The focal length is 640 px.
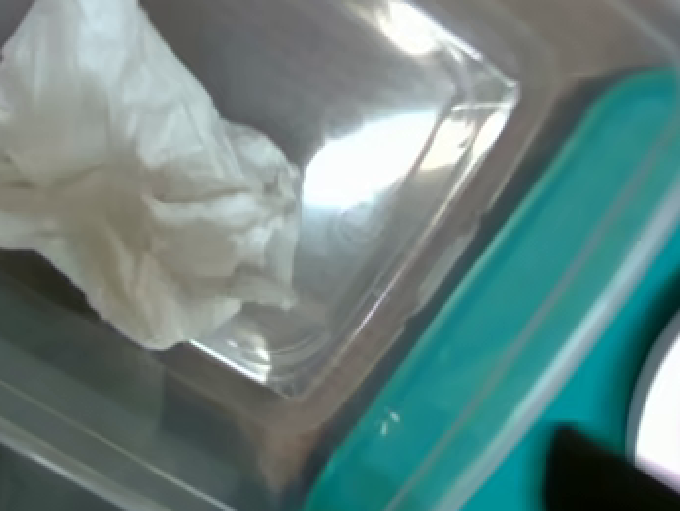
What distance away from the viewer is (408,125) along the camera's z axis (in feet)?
0.842

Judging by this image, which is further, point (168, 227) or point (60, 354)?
point (60, 354)

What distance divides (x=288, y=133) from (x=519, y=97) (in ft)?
0.307

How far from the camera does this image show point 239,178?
22.4 centimetres

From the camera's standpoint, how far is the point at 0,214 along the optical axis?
0.618 feet

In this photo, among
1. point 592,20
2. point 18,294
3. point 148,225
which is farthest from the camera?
point 592,20

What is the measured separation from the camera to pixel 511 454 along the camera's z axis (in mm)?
301

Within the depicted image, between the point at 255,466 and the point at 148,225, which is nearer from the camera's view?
the point at 148,225

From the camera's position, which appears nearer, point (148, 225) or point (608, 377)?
point (148, 225)

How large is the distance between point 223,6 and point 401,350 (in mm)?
154

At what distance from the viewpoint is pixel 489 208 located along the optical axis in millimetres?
267

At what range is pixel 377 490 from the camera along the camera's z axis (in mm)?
290

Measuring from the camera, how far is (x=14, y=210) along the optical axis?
0.191 meters

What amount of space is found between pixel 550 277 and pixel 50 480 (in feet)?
0.750

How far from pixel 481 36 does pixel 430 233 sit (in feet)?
0.263

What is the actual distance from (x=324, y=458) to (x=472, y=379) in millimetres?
72

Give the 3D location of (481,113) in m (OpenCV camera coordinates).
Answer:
(0.056, -0.057, 0.261)

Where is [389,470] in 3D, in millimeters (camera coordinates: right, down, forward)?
(20, 94, 289)

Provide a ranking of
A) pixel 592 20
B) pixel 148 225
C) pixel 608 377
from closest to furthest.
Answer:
pixel 148 225
pixel 592 20
pixel 608 377

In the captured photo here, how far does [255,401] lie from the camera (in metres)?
0.269

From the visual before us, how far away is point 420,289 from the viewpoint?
0.883 feet

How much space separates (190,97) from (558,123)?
0.477 feet

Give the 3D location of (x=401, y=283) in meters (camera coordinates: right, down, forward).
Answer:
(0.024, 0.011, 0.269)
